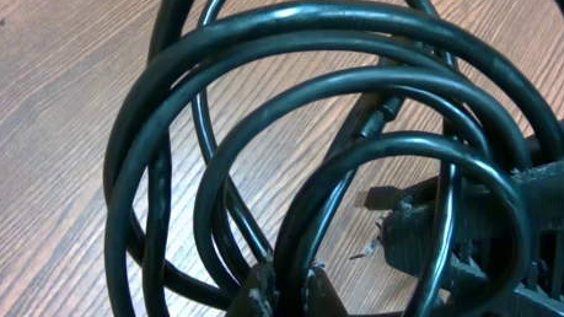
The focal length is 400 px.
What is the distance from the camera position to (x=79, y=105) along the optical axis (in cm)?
37.8

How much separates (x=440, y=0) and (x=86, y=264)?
0.457 m

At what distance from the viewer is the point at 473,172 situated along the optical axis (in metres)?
0.082

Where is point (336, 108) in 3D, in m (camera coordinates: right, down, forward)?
(0.055, -0.050, 0.399)

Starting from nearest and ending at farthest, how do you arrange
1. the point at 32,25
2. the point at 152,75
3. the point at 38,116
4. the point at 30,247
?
1. the point at 152,75
2. the point at 30,247
3. the point at 38,116
4. the point at 32,25

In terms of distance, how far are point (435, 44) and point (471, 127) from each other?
0.067 ft

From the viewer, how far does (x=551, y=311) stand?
0.087m

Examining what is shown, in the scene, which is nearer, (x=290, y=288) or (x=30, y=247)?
(x=290, y=288)

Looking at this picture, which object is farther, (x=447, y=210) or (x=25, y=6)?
(x=25, y=6)

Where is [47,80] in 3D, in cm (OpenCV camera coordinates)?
(-22.2, -7.4, 38.3)

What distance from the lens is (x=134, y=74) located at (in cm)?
39.3

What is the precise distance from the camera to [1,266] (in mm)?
330

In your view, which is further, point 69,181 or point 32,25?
point 32,25

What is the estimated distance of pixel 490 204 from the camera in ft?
0.283

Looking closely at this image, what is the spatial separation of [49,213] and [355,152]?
0.341 m

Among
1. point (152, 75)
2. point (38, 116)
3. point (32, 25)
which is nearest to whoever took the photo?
point (152, 75)

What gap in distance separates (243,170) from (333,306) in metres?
0.303

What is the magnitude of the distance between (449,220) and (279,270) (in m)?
0.039

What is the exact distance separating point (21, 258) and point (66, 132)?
11.3 cm

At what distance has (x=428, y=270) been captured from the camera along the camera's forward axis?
88mm

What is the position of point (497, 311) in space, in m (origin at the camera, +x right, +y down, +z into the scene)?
(0.052, 0.037, 0.095)

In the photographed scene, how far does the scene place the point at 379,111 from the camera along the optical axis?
0.095 meters

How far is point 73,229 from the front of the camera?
34.3 centimetres
